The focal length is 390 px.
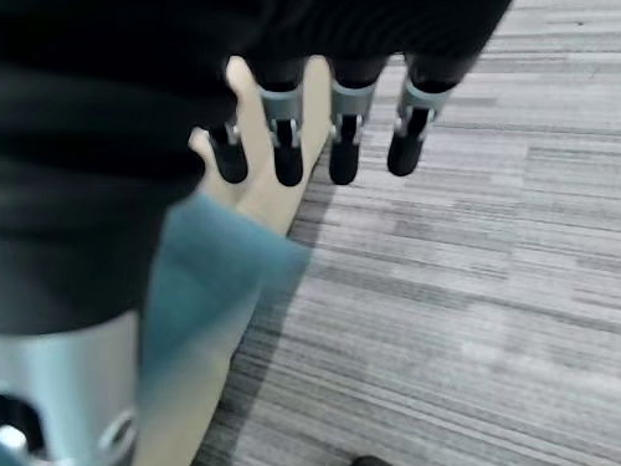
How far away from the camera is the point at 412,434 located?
0.538 m

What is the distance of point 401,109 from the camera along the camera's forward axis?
13.7 cm

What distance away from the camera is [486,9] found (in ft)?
0.242

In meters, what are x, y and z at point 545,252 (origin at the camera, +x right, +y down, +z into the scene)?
(0.365, 0.031, 0.613)

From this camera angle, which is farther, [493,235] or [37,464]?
[493,235]

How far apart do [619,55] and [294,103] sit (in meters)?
0.912

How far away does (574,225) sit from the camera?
623mm

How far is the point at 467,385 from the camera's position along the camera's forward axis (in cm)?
55.0

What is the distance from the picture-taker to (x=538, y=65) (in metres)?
0.809

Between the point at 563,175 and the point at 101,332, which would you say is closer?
the point at 101,332

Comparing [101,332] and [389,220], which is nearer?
[101,332]

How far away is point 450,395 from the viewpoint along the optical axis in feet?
1.801

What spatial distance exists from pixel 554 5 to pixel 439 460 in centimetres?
95.5

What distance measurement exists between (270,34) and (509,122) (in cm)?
80.4

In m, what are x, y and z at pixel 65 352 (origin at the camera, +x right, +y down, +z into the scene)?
(-0.038, 0.018, 0.060)

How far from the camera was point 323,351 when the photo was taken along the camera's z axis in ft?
2.066

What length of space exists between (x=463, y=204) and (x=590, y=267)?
8.16 inches
